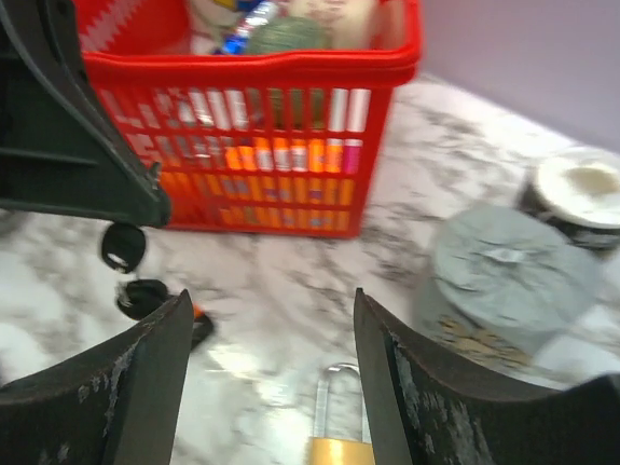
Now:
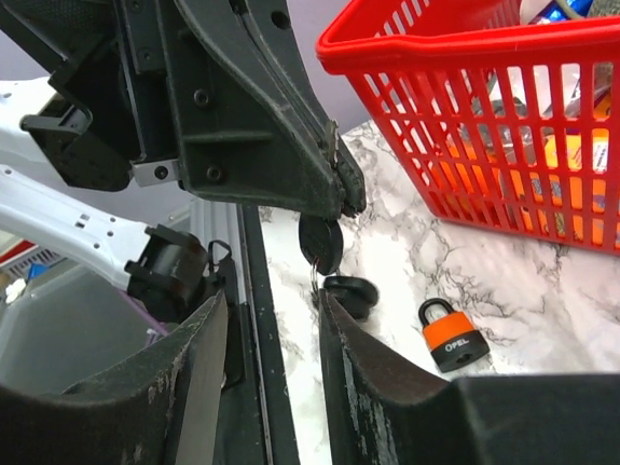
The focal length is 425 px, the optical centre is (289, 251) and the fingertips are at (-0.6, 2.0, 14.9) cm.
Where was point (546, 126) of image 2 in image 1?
[227, 137]
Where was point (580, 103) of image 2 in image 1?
[247, 118]
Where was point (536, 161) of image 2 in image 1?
[224, 165]
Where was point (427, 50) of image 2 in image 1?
[124, 67]
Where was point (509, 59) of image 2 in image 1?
[189, 81]
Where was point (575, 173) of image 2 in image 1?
[252, 173]
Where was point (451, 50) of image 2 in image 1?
[145, 69]
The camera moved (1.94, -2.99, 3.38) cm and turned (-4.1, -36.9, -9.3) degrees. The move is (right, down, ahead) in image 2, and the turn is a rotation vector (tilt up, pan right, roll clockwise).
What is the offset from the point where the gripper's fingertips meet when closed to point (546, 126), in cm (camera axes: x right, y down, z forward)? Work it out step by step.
Same point in image 1: (227, 137)
Lens distortion: small
Without the rotation = (227, 137) rotated by (4.1, 36.9, 9.3) degrees = (549, 99)
Shift in y = 99 − 126 = -27 px
Pixels from centre = 99 − 251 = -152 px
Depth = (focal length × move down − pixels from centre × move ahead) / shift = (425 × (-2.99) − (-152) × 3.38) / (-27) = (-1270.75 − (-513.76)) / (-27) = -756.99 / (-27) = 28.0 cm
Right of the camera ≈ 17.1 cm
Down from the camera ≈ -8.3 cm
From the fingertips = (right, down, depth) − fingertips = (17.1, -8.3, 28.0) − (-0.6, 2.0, 14.9) = (17.7, -10.3, 13.1) cm
Between the fingers? no
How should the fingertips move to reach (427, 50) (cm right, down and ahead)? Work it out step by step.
Same point in image 1: (124, 67)
Lens distortion: small
Without the rotation = (124, 67) rotated by (4.1, 36.9, 9.3) degrees = (442, 29)
Shift in y = 29 − 50 = -21 px
Pixels from centre = 29 − 251 = -222 px
Depth = (focal length × move down − pixels from centre × move ahead) / shift = (425 × (-2.99) − (-222) × 3.38) / (-21) = (-1270.75 − (-750.36)) / (-21) = -520.39 / (-21) = 24.8 cm
Right of the camera ≈ 8.1 cm
Down from the camera ≈ -11.9 cm
From the fingertips = (right, down, depth) − fingertips = (8.1, -11.9, 24.8) − (-0.6, 2.0, 14.9) = (8.7, -13.9, 9.9) cm
Between the fingers? no
